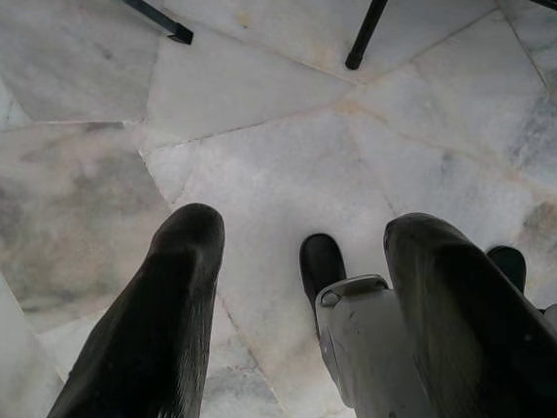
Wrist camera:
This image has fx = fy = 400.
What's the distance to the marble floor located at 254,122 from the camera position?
The depth is 64.6 centimeters.
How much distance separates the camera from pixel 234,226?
About 64.8 centimeters from the camera.
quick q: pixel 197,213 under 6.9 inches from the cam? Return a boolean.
true
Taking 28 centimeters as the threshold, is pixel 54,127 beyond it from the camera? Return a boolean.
true
